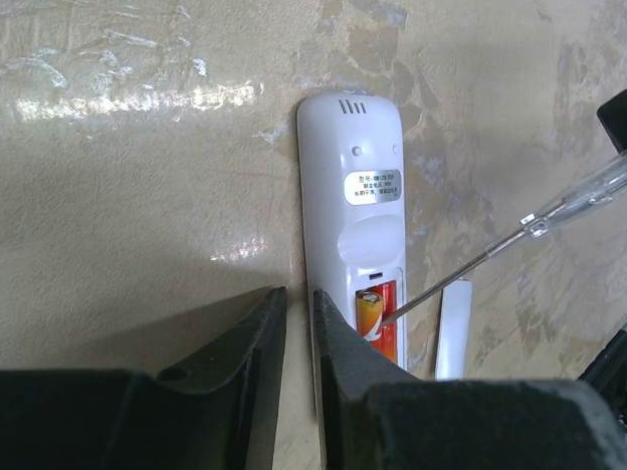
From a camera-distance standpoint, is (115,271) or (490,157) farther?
(490,157)

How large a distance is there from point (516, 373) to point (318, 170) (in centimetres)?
24.5

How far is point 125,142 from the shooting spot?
0.374ft

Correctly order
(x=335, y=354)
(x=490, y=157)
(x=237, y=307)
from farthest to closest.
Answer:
(x=490, y=157) → (x=237, y=307) → (x=335, y=354)

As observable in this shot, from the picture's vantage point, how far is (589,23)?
280 mm

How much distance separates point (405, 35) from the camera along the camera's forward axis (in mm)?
174

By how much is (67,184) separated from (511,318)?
271mm

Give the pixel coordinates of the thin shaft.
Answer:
[465,268]

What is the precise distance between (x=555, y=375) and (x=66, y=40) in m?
0.394

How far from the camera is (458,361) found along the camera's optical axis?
22.2 cm

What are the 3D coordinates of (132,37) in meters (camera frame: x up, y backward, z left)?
(0.056, -0.112, 0.052)

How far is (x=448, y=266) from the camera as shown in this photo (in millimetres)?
215

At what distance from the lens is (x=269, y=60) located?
137 millimetres

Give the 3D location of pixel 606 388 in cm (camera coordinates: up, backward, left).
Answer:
(-15.4, -38.2, -29.4)

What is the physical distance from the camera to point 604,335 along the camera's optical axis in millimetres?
396

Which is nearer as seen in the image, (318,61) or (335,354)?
(335,354)

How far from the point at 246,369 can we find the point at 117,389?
50 millimetres

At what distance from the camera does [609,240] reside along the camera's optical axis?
1.199 ft
